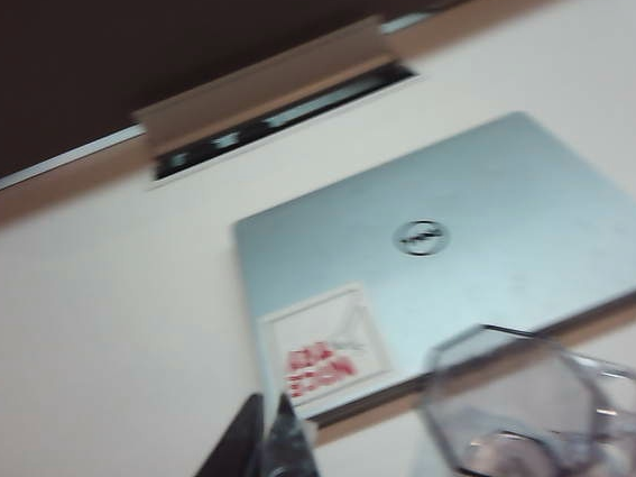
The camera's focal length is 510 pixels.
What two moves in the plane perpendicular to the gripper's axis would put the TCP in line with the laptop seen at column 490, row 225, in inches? Move 5.8in to the right and 5.3in down.
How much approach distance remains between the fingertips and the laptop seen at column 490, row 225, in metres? Approx. 0.296m.
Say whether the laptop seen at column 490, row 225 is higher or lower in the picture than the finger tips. The laptop seen at column 490, row 225 is higher in the picture.
